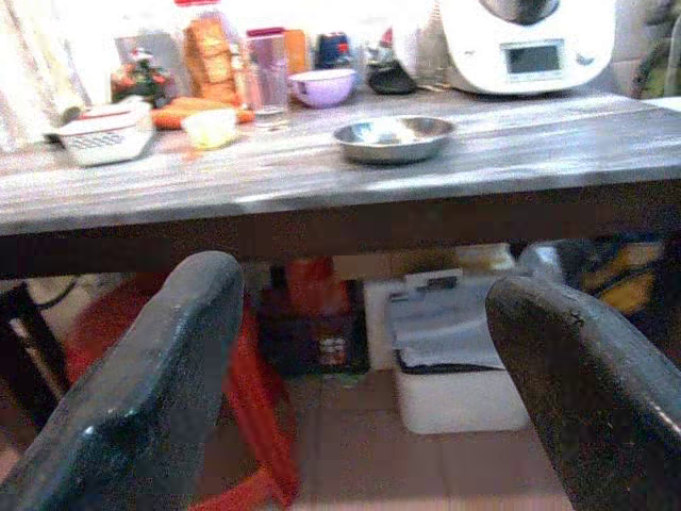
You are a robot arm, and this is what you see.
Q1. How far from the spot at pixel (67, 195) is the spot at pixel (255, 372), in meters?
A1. roughly 0.411 meters

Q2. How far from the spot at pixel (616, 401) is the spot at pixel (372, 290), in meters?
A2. roughly 0.992 meters

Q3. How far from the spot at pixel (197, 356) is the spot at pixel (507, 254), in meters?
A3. roughly 1.118 meters

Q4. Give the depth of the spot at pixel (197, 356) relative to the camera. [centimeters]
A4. roughly 7.2 centimeters

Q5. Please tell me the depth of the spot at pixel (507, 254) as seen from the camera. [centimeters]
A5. roughly 109.7 centimeters

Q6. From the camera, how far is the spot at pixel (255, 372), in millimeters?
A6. roughly 766 millimeters

